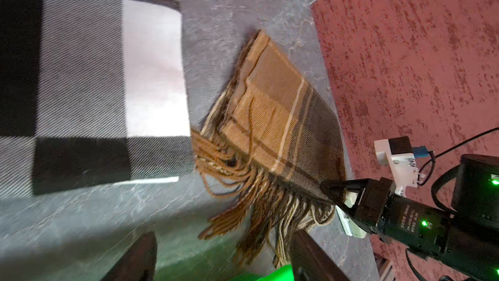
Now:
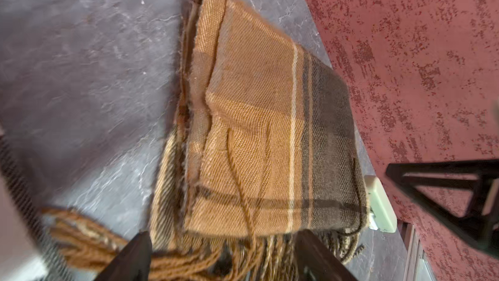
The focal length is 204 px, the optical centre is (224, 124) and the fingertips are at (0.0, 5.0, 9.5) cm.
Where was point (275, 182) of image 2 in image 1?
[271, 139]
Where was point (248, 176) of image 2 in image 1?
[257, 126]
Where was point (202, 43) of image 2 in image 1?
[251, 56]
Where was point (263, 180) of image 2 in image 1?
[264, 133]
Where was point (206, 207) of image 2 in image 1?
[233, 126]
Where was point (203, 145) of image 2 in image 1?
[238, 100]
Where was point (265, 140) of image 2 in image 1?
[271, 115]
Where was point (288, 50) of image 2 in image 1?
[297, 79]
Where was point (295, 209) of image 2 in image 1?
[281, 162]
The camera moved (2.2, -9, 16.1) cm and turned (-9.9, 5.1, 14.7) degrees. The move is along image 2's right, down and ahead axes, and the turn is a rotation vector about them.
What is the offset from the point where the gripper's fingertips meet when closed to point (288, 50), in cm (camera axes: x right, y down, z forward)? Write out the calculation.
Match in image 1: (297, 79)
Lens distortion: small, but non-square pixels can throw off triangulation
Depth ≈ 26.2 cm
Right of the camera ≈ 8.2 cm
Down from the camera ≈ -9.0 cm
From the fingertips = (right, down, depth) − fingertips = (8.2, -9.0, 26.2) − (0.0, 5.0, 9.5) = (8.2, -14.0, 16.7) cm
Would closing now pinch that exact spot? no
